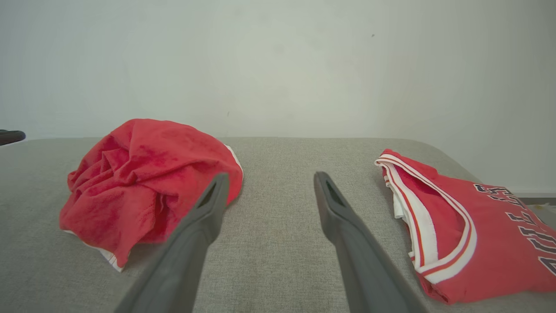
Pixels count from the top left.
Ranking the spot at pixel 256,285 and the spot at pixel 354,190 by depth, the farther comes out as the spot at pixel 354,190.
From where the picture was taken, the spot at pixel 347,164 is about 14.2 in away.
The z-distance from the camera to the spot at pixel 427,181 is 10.5 in.
